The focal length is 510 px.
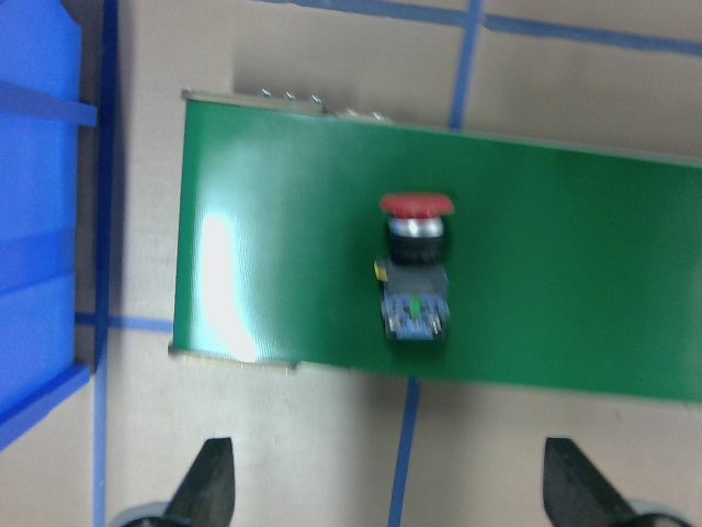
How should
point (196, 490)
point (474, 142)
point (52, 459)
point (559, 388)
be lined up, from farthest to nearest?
point (52, 459)
point (559, 388)
point (474, 142)
point (196, 490)

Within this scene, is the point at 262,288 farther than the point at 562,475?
Yes

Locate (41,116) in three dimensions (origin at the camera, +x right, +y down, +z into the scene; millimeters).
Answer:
(-180, -86, 292)

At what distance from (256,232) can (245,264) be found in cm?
2.0

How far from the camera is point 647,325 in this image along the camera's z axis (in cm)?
30.6

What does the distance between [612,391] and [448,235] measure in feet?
0.468

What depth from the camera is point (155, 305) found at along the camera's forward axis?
14.91 inches

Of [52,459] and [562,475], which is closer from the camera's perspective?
[562,475]

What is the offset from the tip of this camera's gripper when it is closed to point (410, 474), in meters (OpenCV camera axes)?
(0.033, 0.109, 0.244)

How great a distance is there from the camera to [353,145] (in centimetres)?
28.9

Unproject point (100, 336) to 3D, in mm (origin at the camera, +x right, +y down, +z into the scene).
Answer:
(-191, 53, 384)

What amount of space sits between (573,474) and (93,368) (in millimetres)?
366

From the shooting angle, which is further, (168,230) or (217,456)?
(168,230)

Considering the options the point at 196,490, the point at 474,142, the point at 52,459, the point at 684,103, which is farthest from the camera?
the point at 52,459

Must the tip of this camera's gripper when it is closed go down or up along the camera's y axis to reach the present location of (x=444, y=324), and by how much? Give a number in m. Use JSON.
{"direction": "up", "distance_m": 0.024}

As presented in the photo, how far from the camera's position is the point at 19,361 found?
1.033ft

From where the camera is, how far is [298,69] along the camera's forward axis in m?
0.347

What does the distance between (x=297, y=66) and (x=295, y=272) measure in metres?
0.146

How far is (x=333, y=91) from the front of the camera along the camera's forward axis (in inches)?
13.75

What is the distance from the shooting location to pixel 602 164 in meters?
0.290

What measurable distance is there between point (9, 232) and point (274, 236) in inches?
5.99

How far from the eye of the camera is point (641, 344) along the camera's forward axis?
0.308 m

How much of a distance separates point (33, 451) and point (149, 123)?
0.901 feet

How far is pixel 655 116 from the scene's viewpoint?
352 mm

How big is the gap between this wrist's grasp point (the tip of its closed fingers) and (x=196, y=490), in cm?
6.6

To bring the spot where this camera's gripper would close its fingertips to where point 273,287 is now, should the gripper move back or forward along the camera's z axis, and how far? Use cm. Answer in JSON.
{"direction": "forward", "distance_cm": 14.4}

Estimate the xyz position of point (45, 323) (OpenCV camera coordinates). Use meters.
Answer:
(-0.207, 0.039, 0.340)
